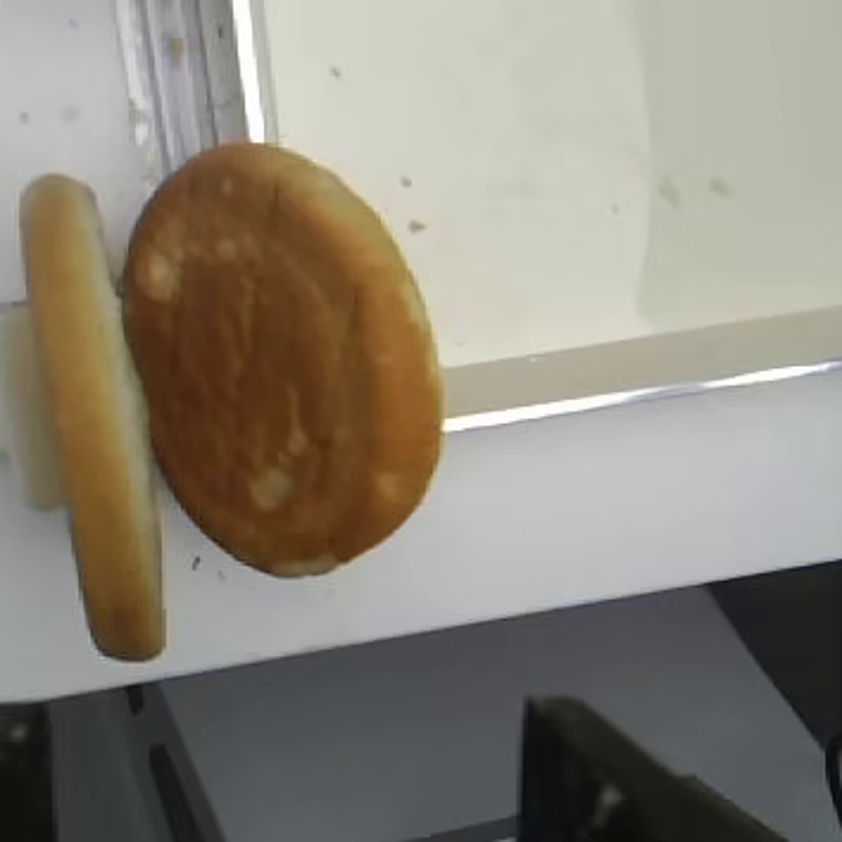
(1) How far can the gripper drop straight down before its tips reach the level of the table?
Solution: 17.4 cm
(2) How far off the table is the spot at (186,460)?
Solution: 3.2 cm
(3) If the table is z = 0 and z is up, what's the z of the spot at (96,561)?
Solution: 9.5 cm
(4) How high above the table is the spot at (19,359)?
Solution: 5.0 cm
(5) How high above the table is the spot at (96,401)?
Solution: 9.7 cm
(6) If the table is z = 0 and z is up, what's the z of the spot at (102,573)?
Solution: 9.4 cm
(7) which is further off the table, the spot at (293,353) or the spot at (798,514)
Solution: the spot at (293,353)
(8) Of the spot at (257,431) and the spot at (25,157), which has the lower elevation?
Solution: the spot at (25,157)
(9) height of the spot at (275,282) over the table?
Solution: 6.4 cm
